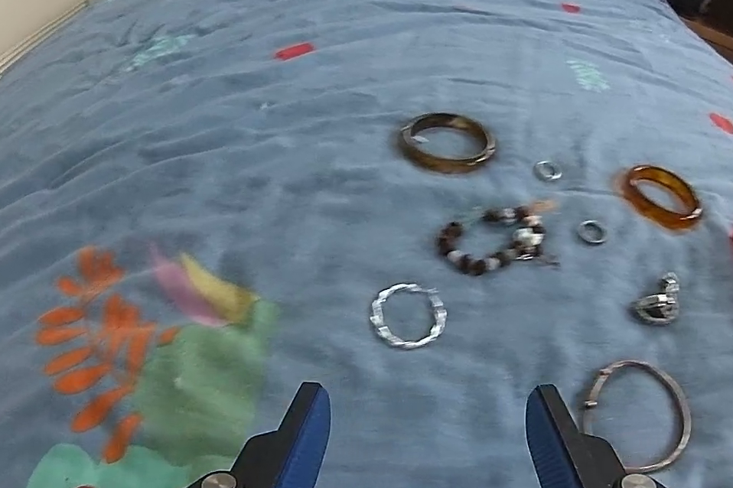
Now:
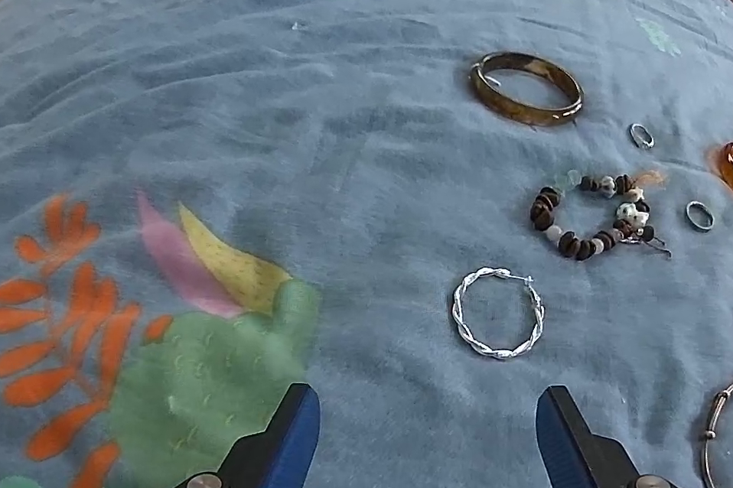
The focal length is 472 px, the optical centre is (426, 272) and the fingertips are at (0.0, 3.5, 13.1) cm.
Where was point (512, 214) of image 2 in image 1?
[424, 244]
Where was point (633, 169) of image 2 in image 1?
[533, 200]
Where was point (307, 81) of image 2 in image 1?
[272, 153]
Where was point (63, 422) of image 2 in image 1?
[100, 402]
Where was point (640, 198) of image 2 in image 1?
[536, 223]
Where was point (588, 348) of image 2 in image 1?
[478, 339]
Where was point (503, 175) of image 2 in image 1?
[418, 215]
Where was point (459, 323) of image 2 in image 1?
[376, 324]
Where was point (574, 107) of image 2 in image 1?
[484, 154]
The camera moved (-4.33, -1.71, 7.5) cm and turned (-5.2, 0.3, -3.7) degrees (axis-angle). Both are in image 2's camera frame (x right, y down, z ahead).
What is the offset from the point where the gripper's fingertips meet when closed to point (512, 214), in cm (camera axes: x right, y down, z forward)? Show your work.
Match in image 1: (424, 244)
Lens distortion: small
Corrected for the turn = (424, 244) rotated by (5.2, -0.3, 3.7) degrees = (425, 201)
Disparity in x = 425 − 512 = -87 px
Pixels from centre = 425 − 426 = -1 px
Depth = (focal length × move right − pixels from centre × move ahead) ÷ disparity = (472 × (-4.33) − (-1) × 7.5) ÷ (-87) = (-2043.76 − (-7.5)) ÷ (-87) = -2036.26 ÷ (-87) = 23.4 cm
Right of the camera = (x − centre x) × depth ÷ focal length = (512 − 426) × 23.4 ÷ 472 = 4.3 cm
Down from the camera = (y − centre y) × depth ÷ focal length = (214 − 272) × 23.4 ÷ 472 = -2.9 cm
Offset = (right, down, depth) − fingertips = (4.3, -2.9, 23.4) − (0.0, 3.5, 13.1) = (4.3, -6.4, 10.3) cm
Between the fingers? no
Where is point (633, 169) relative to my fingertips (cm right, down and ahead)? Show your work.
Match in image 1: (533, 200)
Lens distortion: too large to triangulate
Estimated depth ≈ 26.2 cm
Right of the camera ≈ 12.6 cm
Down from the camera ≈ -6.3 cm
Offset = (right, down, depth) − fingertips = (12.6, -6.3, 26.2) − (0.0, 3.5, 13.1) = (12.6, -9.8, 13.1) cm
Between the fingers? no
